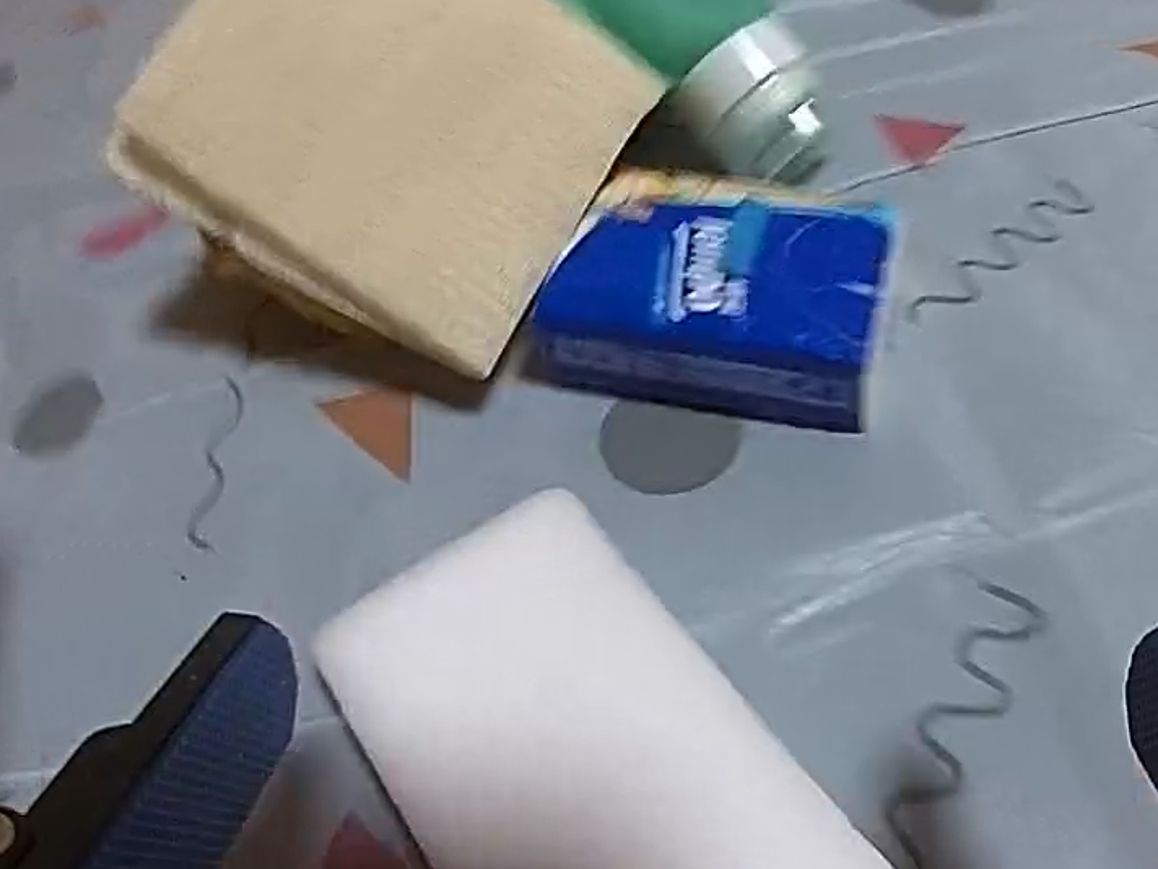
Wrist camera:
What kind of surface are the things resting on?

They are on a shiny, pale grey-blue covering printed with shapes and squiggly lines.

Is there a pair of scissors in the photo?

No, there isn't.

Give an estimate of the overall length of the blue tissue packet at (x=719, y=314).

0.071 metres.

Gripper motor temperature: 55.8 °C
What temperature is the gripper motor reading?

The gripper motor is reading 55.8 °C.

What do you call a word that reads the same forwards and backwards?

A word like that is called a palindrome.

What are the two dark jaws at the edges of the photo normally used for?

They are used for gripping and picking up objects.

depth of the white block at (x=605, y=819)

0.150 metres.

